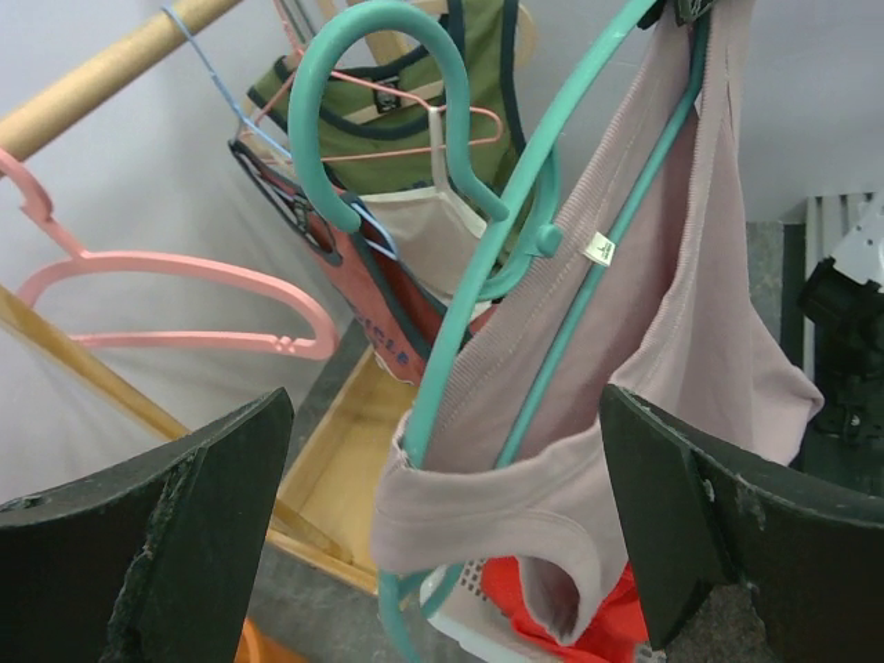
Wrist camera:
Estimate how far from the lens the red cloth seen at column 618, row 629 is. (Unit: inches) About 19.2 inches
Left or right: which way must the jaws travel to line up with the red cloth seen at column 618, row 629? Right
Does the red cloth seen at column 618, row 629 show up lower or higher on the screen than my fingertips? Lower
